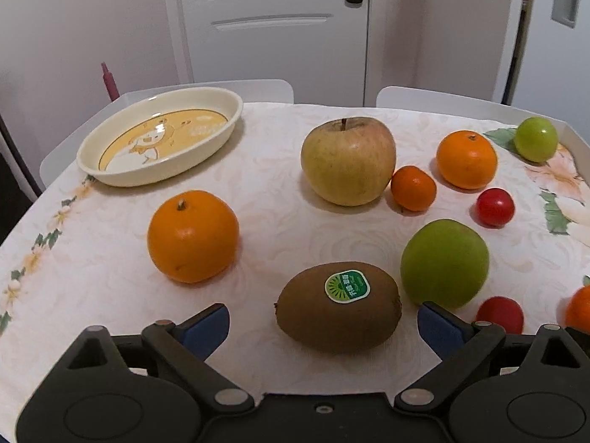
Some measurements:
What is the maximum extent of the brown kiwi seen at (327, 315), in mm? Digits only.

64

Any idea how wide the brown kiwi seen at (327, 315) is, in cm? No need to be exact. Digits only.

5

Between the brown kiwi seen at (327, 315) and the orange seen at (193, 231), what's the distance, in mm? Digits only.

88

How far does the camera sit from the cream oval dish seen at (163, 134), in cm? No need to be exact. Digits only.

33

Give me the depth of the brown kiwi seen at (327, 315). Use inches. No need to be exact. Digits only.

6

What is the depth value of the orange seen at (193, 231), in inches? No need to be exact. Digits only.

7

